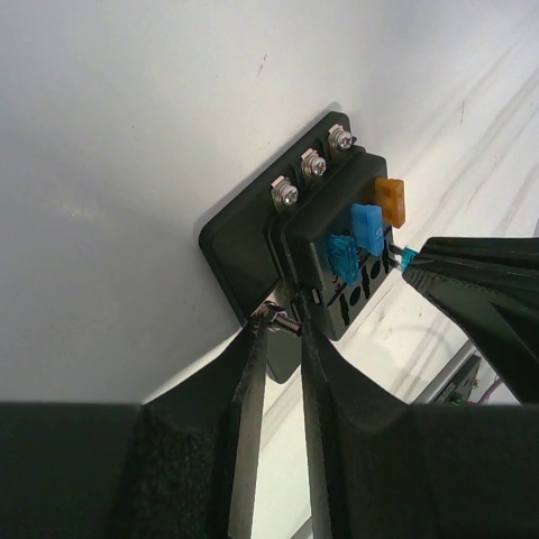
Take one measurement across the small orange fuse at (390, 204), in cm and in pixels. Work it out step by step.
Physical span ≈ 1.6 cm
Edges: (390, 179), (390, 224)
Span in the image = 224 - 179 = 45 px
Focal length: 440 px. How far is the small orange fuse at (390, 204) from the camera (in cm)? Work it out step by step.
Distance from the camera = focal length · physical span / span in the image = 440 · 1.6 / 45 = 15.6 cm
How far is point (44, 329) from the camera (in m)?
0.10
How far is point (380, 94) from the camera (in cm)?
17.5
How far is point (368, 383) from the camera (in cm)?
9.1
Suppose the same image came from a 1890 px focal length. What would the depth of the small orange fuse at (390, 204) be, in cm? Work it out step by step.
Distance from the camera = focal length · physical span / span in the image = 1890 · 1.6 / 45 = 67.2 cm
